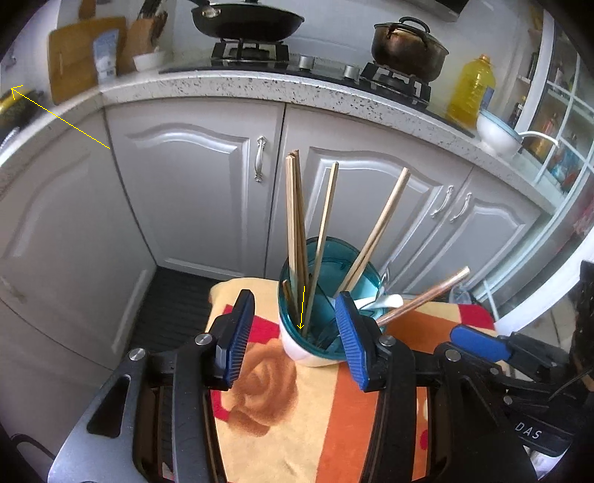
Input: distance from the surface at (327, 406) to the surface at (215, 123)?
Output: Just about 20.4 in.
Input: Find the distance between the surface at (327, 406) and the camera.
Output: About 9.6 in.
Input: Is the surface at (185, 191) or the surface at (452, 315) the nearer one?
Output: The surface at (452, 315) is closest.
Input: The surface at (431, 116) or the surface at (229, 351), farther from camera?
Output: Probably the surface at (431, 116).
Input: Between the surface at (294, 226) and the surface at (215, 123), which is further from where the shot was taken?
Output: The more distant is the surface at (215, 123).
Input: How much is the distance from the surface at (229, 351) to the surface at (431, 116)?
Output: Approximately 21.5 in.
